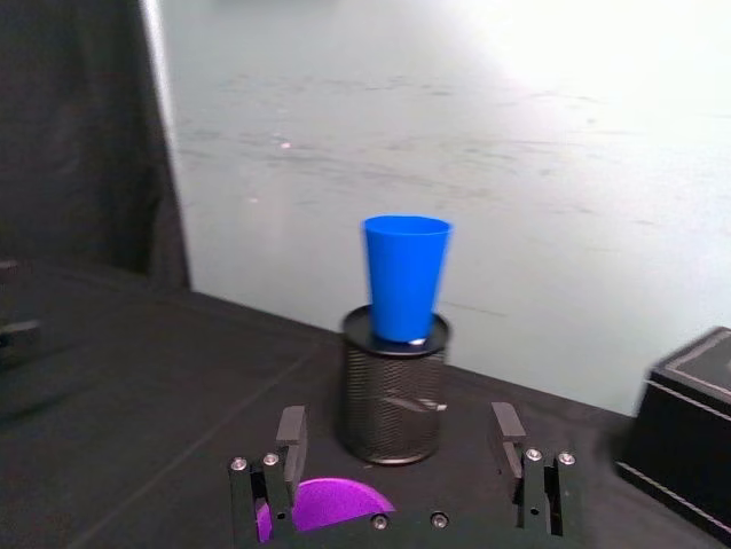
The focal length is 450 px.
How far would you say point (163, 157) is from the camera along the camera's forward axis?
96.0 cm

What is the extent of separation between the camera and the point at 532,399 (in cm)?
42.6

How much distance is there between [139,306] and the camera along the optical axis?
0.580 meters

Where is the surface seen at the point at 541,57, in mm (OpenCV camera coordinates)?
(229, -282, 584)

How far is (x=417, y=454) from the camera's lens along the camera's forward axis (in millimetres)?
341

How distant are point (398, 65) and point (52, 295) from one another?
58.9cm

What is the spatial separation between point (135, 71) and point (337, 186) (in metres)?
0.466

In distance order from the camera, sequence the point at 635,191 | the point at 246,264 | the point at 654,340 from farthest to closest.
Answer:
the point at 246,264
the point at 654,340
the point at 635,191

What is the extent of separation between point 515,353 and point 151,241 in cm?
77.2

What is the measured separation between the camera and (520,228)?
0.661 meters

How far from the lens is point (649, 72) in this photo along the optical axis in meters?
0.532

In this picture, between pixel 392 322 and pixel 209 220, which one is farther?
pixel 209 220

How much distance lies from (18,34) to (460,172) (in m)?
0.715

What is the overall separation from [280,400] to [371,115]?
1.625 ft

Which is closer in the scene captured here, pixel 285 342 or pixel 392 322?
pixel 392 322

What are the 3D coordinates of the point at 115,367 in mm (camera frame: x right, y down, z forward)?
(-249, 92, 445)

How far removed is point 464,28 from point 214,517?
25.23 inches

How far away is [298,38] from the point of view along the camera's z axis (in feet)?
2.460

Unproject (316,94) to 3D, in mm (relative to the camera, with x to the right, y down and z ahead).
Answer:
(-83, -306, 764)

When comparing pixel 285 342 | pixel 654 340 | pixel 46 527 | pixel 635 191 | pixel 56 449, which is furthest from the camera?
pixel 654 340

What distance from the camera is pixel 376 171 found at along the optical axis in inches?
29.56

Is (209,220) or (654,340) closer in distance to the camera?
(654,340)

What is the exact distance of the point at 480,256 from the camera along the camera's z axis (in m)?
0.704
